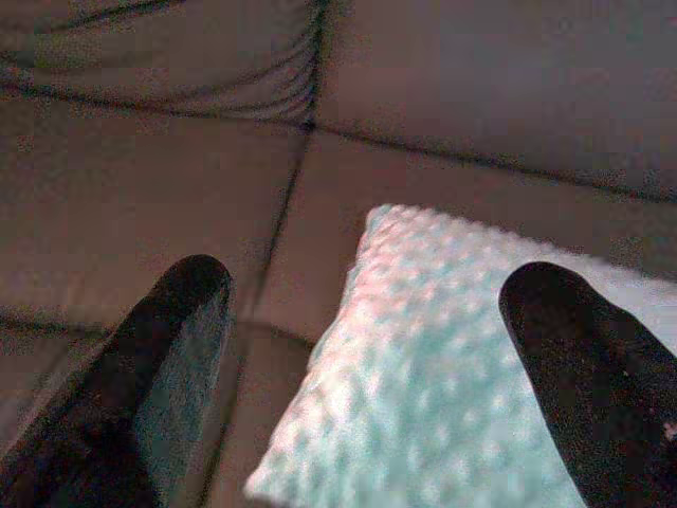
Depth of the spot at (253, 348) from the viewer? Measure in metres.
around 0.37 metres
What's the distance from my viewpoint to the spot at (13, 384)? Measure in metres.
around 0.32 metres
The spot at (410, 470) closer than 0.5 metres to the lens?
yes
